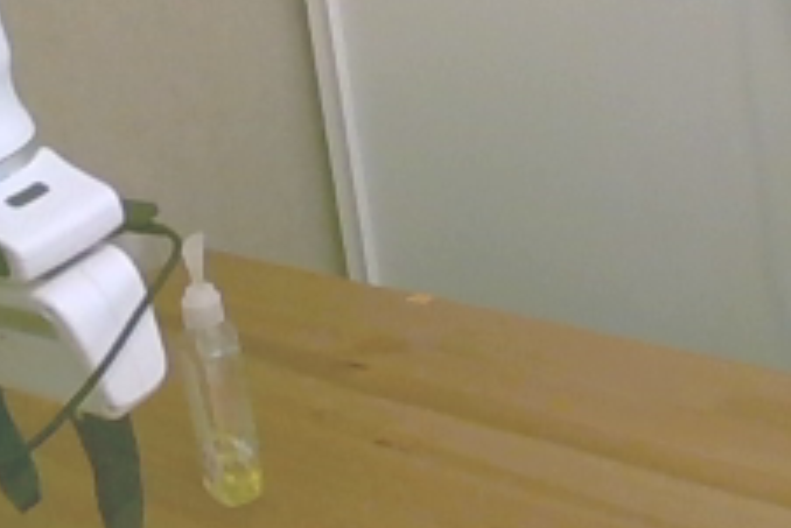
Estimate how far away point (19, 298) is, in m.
0.679
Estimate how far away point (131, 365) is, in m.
0.659
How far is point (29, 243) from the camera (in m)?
0.631
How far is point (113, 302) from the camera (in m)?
0.654
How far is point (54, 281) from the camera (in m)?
0.640
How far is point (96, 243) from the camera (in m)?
0.666
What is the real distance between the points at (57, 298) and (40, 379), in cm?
7.4
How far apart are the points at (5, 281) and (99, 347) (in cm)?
5.7
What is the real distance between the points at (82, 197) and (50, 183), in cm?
2.1
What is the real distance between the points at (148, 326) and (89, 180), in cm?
7.8
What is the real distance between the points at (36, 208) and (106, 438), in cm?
13.3
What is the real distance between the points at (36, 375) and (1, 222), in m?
0.096
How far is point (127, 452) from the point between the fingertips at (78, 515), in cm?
7.4
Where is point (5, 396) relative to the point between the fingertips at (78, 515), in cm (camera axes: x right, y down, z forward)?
-4.3, -6.4, 0.8
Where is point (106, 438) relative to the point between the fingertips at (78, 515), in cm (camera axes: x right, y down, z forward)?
2.8, -5.7, -6.0
